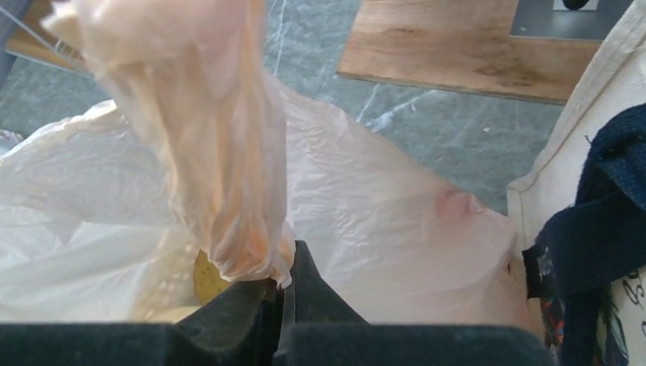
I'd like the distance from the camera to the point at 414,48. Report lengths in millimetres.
The depth is 478 mm.
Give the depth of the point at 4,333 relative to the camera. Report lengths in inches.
Roughly 1.3 in.
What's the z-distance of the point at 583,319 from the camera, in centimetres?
Its depth is about 21.9 cm.
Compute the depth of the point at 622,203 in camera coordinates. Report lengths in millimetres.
I'd say 168 mm.
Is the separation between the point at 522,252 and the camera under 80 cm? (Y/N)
Y
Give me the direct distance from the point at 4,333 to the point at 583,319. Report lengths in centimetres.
That's roughly 24.7 cm.
